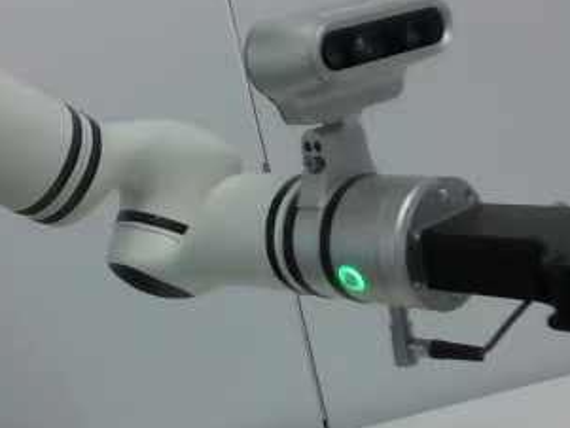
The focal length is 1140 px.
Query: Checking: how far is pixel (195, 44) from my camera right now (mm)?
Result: 823 millimeters
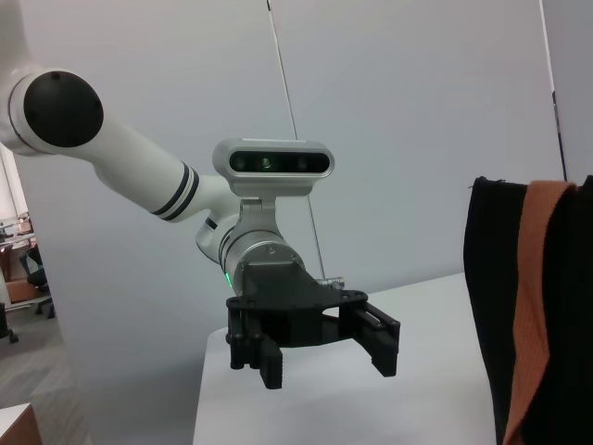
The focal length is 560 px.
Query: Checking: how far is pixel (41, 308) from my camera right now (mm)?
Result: 4725 millimeters
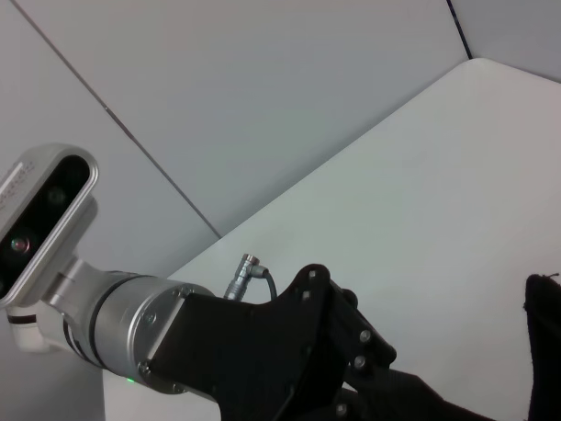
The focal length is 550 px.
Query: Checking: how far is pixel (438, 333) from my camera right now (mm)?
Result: 455 millimeters
